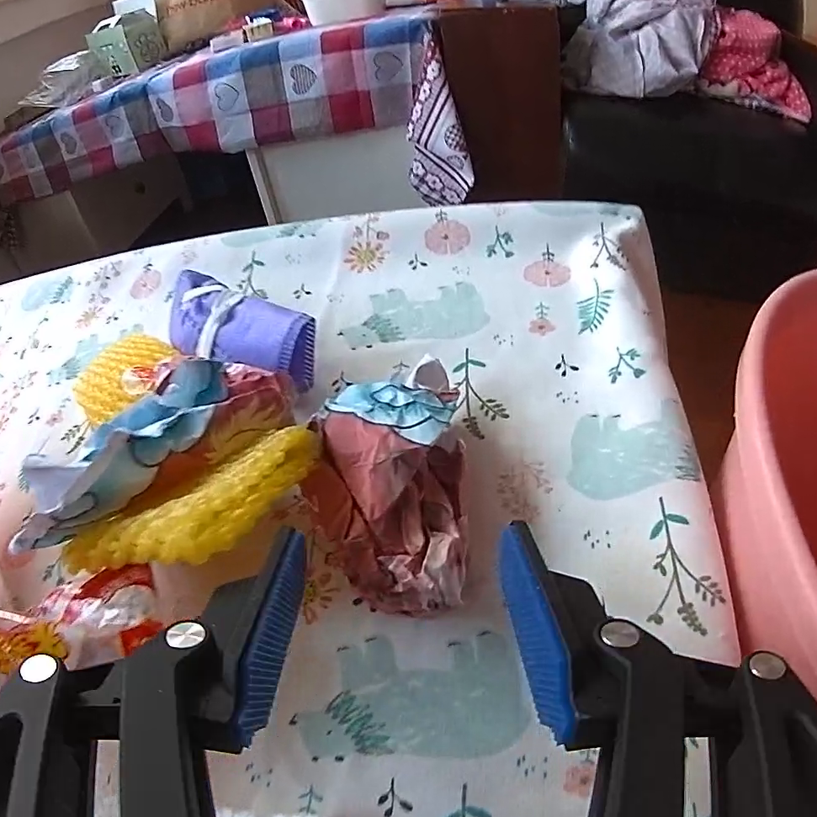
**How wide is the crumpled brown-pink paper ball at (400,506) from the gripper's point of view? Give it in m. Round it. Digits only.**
0.05

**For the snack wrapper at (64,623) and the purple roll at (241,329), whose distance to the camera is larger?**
purple roll

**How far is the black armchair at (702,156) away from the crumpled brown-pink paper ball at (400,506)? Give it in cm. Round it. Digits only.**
85

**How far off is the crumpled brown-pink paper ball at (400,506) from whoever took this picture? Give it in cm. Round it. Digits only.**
14

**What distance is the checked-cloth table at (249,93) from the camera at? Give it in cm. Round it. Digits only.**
79

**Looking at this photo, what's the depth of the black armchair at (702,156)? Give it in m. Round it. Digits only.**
0.68

